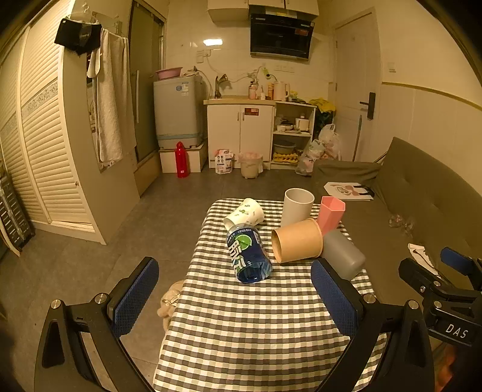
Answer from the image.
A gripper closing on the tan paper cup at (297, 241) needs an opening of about 7.4 cm.
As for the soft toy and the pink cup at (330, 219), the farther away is the soft toy.
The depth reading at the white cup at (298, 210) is 40.0 cm.
